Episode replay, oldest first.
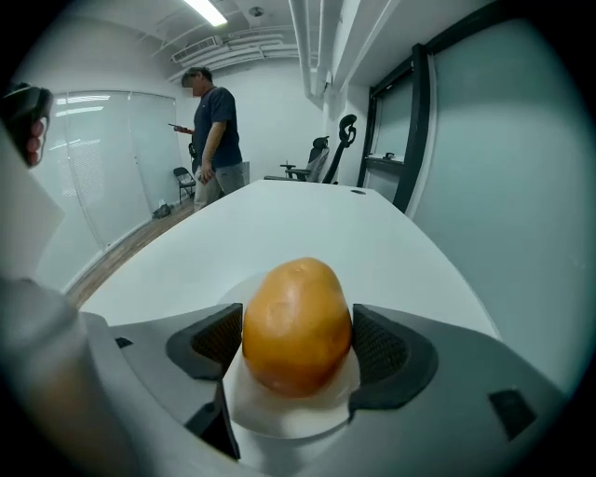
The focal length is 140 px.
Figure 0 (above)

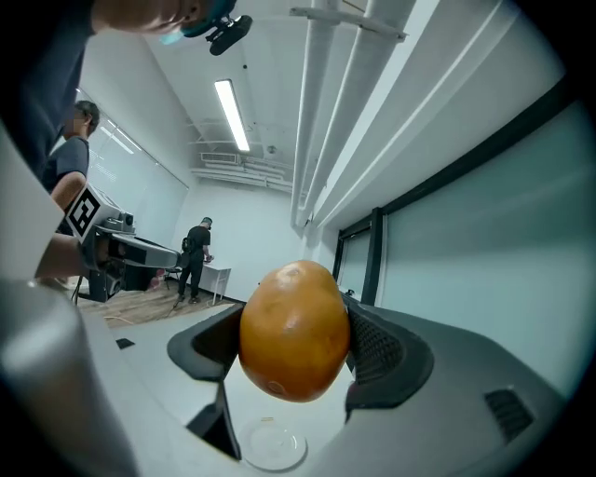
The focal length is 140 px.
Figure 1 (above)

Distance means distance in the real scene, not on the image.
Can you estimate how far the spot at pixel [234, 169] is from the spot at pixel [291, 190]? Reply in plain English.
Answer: ~136.9cm
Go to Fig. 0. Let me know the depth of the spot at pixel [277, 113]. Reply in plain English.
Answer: About 211.6cm.
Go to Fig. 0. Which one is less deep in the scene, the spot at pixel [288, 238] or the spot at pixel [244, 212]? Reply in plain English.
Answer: Going with the spot at pixel [288, 238].
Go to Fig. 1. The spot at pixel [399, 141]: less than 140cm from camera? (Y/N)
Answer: Y
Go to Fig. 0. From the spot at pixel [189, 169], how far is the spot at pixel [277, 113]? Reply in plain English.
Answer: That's roughly 224.7cm.
